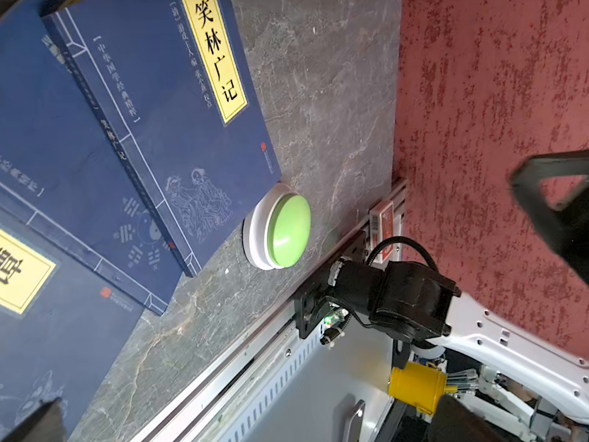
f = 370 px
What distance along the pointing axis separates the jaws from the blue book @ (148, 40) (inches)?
That'd be 7.3 in.

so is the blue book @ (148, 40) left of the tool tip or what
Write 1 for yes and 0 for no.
1

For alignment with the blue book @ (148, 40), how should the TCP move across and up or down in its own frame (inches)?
Shift 2.4 in left and 2.8 in up.

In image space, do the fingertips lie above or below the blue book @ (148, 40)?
The fingertips appear below the blue book @ (148, 40) in the photo.

